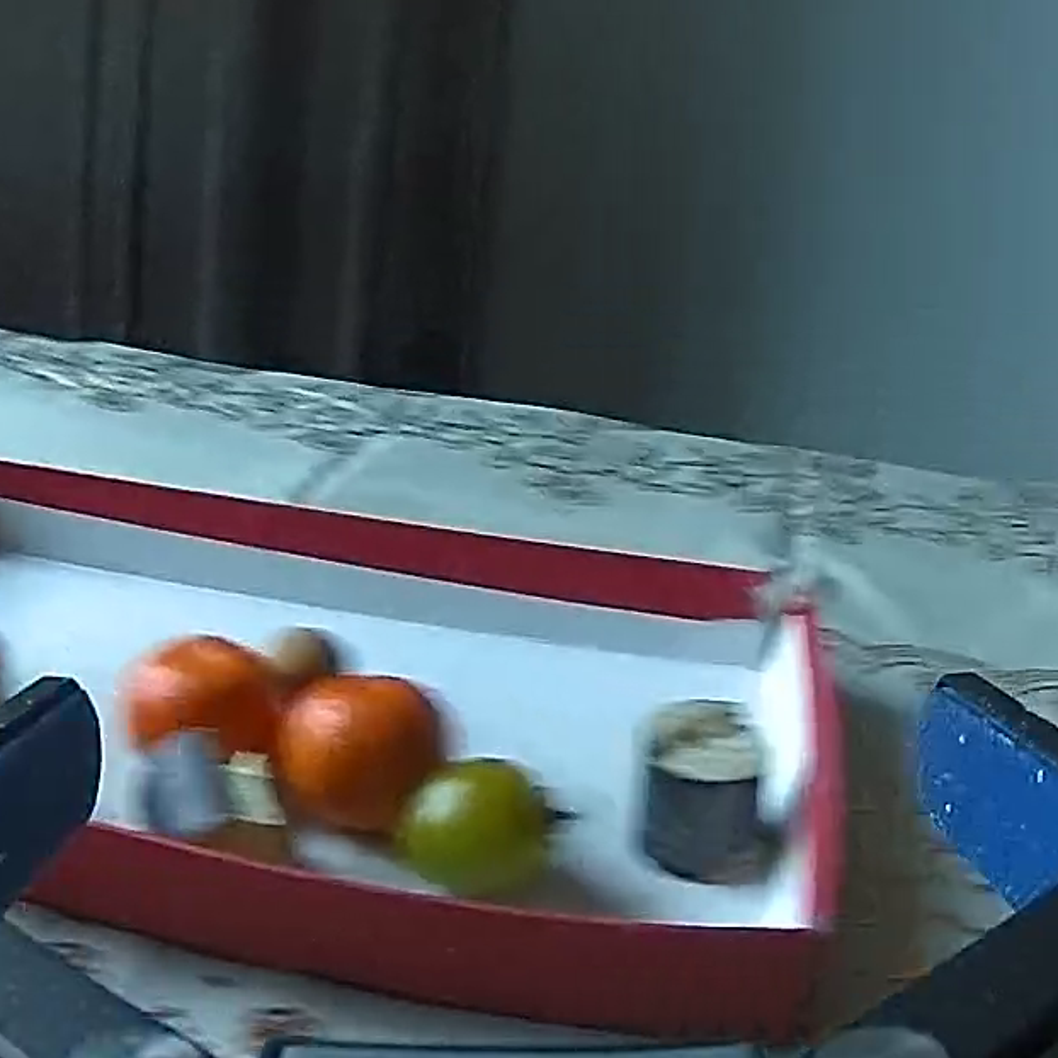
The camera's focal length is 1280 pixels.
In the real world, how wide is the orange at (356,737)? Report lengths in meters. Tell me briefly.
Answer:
The estimated width of the orange at (356,737) is 0.041 m.
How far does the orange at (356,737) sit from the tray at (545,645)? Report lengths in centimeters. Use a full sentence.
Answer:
The tray at (545,645) and the orange at (356,737) sit about 12.7 cm from each other.
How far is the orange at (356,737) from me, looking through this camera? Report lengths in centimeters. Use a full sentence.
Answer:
From where the picture was taken, the orange at (356,737) is about 30.4 cm away.
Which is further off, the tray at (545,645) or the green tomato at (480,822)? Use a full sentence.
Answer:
Out of the tray at (545,645) and the green tomato at (480,822), the one further from the camera is the tray.
